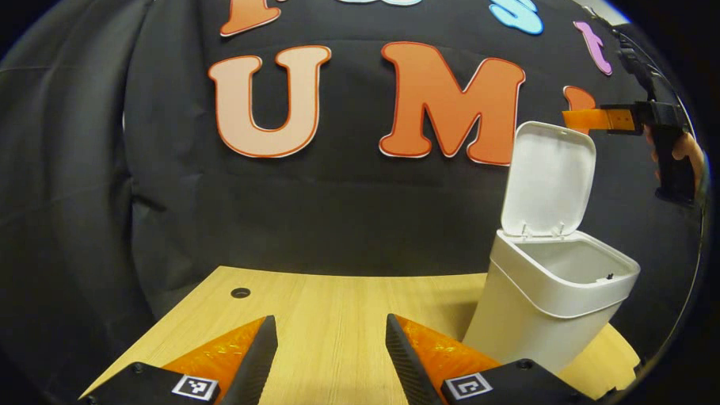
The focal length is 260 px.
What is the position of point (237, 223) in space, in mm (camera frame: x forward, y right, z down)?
(615, -325, 63)

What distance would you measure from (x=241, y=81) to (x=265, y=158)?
0.741 ft

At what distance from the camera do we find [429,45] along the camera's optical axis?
468mm

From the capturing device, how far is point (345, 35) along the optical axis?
459 mm

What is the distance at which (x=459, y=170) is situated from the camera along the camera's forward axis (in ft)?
1.908

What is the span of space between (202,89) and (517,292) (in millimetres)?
793

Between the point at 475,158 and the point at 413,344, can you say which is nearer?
the point at 413,344

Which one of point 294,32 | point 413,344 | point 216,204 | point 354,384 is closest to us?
point 413,344

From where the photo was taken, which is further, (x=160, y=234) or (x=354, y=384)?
(x=160, y=234)

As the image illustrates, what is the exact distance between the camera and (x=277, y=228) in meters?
0.625

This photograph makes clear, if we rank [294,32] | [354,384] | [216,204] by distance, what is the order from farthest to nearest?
[216,204] > [294,32] > [354,384]

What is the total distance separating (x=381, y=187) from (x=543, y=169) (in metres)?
0.362

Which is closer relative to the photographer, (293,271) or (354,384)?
(354,384)

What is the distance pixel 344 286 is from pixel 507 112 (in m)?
0.673

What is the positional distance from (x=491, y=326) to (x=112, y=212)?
79.2 cm

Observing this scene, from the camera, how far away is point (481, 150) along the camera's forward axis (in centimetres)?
55.8

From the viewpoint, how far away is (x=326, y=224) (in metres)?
0.623

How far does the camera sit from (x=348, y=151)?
1.829 ft

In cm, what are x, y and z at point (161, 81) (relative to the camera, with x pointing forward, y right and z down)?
(41.5, -47.7, -35.6)

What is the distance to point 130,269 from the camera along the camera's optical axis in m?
0.417

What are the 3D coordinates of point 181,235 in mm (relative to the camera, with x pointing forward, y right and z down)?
(581, -499, 104)

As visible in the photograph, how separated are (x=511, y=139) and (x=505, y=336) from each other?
511mm

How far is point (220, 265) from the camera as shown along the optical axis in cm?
66.1
